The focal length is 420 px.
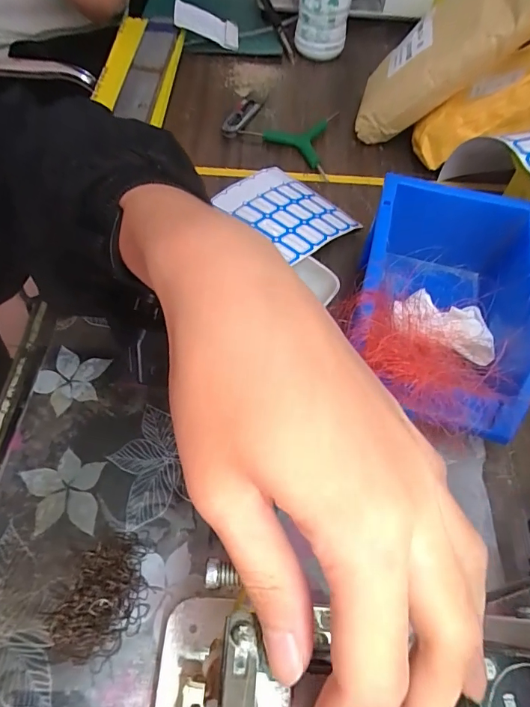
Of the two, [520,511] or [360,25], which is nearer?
[520,511]

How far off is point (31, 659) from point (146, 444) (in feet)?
0.435

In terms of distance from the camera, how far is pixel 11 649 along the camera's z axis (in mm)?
238

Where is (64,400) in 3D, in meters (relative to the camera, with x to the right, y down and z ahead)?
(-0.150, 0.035, 0.310)

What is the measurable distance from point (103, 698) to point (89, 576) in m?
0.062

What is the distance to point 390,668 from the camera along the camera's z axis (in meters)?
0.100

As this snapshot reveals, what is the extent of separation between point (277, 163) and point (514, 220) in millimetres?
248

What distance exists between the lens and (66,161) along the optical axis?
0.215m

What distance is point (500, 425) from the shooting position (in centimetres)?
27.6

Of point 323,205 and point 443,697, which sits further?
point 323,205

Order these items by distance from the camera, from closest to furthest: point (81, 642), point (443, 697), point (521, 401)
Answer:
point (443, 697) → point (81, 642) → point (521, 401)

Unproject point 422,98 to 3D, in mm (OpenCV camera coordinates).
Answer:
(159, -258, 422)

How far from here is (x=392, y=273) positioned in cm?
39.3

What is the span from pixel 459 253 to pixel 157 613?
361 millimetres

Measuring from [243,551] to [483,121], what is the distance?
450 millimetres

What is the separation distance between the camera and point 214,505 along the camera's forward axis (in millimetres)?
119

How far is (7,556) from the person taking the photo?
260 mm

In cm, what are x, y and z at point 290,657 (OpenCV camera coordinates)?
(0.7, 8.9, 12.4)

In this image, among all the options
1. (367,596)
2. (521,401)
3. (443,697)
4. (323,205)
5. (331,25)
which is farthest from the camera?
(331,25)

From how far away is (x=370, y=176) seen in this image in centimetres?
44.3

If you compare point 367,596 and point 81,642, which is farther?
point 81,642

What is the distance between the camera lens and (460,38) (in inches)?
14.81

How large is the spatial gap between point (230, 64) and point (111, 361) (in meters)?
0.448
